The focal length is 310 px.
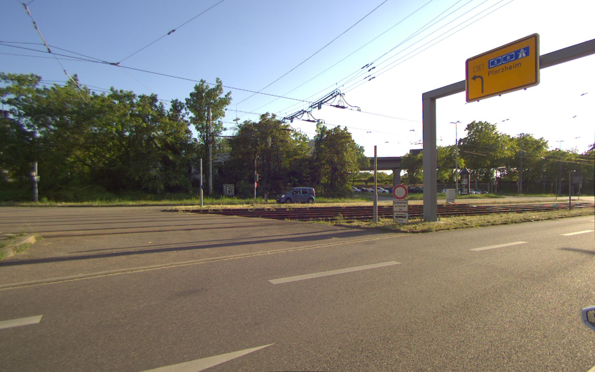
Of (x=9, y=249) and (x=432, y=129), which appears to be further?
(x=432, y=129)

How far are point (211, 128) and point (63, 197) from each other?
18.9 meters

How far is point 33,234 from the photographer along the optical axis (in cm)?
821

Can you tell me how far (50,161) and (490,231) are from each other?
35564 mm

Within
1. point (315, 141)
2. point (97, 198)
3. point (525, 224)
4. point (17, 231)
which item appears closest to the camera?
point (17, 231)

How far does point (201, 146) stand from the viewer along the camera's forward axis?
3916 centimetres

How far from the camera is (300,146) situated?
5722cm

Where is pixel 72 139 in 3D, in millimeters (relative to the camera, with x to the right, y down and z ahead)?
(-22711, -4679, 30422)

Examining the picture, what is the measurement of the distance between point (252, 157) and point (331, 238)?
134ft

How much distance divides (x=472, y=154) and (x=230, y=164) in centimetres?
6446

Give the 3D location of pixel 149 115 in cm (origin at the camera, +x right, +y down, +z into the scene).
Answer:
(-1858, -870, 3783)

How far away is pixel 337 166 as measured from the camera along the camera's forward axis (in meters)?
46.9

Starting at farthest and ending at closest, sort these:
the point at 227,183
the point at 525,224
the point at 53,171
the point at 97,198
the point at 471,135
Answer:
the point at 471,135 → the point at 227,183 → the point at 53,171 → the point at 97,198 → the point at 525,224

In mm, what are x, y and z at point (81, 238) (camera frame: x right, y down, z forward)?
(-5908, 1310, 8248)

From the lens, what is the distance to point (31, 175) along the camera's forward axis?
99.5 ft

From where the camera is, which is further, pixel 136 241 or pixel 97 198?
pixel 97 198

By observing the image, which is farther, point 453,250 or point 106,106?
point 106,106

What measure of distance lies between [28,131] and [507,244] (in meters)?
41.1

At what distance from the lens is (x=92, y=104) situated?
29447mm

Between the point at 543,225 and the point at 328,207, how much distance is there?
43.5 feet

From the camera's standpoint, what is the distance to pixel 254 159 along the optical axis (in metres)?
47.5

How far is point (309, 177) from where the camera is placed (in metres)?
47.5

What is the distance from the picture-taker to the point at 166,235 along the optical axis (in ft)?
30.3
